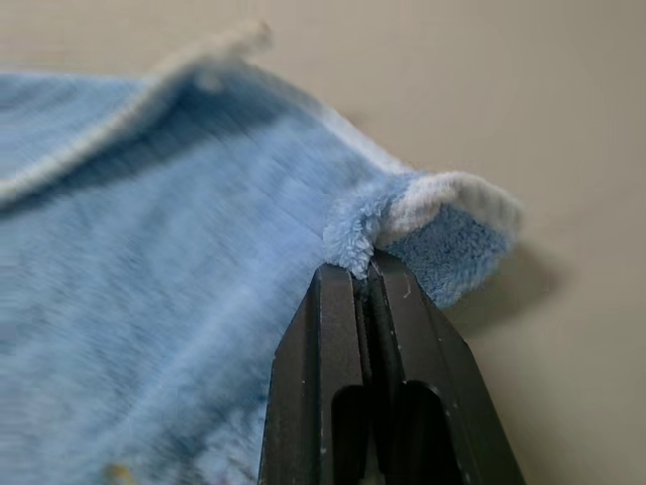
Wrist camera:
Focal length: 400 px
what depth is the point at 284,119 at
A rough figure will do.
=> 0.13 m
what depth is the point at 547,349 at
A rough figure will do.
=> 0.09 m
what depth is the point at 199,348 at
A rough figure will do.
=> 0.09 m
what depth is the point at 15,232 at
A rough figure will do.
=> 0.12 m
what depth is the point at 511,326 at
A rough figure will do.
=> 0.10 m
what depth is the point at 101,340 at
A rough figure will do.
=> 0.10 m
